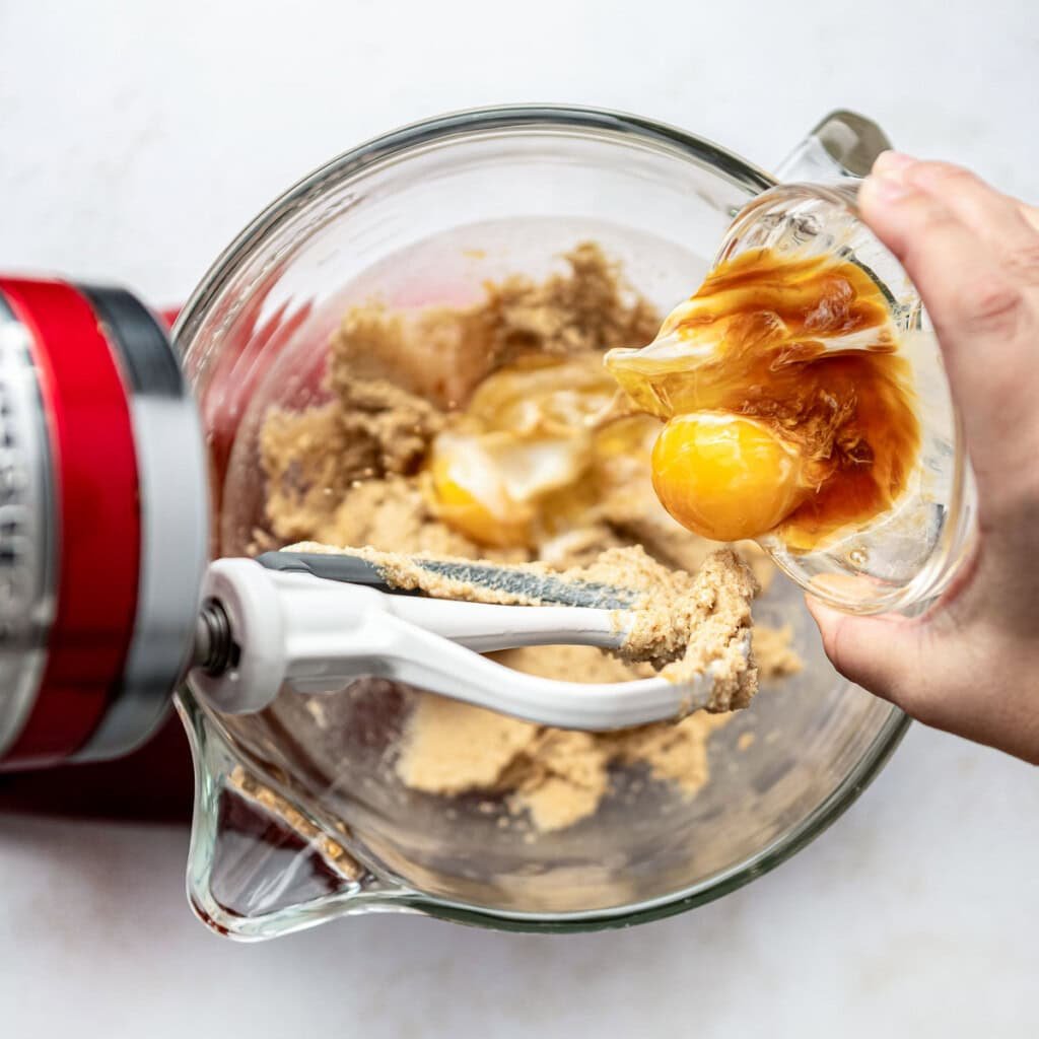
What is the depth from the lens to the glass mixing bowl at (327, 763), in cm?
65.6
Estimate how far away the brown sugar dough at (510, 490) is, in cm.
66.6
